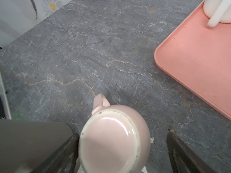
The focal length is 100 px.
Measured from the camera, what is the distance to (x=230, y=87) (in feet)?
0.51

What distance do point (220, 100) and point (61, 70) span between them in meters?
0.34

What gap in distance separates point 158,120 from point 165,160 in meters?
0.06

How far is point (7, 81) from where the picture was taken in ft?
0.96

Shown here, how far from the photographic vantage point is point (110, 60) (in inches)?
9.43

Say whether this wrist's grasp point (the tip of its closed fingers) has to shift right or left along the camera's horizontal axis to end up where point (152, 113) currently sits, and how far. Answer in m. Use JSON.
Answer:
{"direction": "right", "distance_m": 0.061}

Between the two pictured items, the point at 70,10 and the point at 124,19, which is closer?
the point at 124,19

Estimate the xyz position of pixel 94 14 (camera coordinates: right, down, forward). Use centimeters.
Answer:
(-6.9, -22.0, 31.8)

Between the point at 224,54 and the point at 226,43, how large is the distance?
0.03 m

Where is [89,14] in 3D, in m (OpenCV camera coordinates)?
(-0.086, -0.225, 0.324)

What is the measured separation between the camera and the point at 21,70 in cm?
29.7

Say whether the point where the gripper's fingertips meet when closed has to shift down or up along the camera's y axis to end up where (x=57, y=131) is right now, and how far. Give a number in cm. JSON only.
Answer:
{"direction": "down", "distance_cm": 2.1}

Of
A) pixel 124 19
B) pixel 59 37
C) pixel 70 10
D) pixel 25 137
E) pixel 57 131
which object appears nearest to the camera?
pixel 25 137

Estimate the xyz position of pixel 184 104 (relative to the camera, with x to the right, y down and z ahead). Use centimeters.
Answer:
(12.5, 3.0, 16.8)

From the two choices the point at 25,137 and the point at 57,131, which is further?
the point at 57,131

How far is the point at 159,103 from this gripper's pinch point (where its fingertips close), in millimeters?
115

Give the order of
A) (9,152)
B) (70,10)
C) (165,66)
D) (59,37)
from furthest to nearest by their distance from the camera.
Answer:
1. (70,10)
2. (59,37)
3. (165,66)
4. (9,152)

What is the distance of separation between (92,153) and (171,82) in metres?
0.18

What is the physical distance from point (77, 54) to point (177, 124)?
27.3cm

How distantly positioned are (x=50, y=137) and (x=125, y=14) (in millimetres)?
325

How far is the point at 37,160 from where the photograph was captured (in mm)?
121

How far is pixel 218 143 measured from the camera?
13.9 centimetres

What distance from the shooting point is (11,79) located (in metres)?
0.29

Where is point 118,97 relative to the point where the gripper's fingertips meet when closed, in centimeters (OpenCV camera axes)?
(0.0, -2.6, 10.6)

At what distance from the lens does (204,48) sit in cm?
18.9

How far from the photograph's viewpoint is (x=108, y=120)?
78 mm

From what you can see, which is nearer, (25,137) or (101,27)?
(25,137)
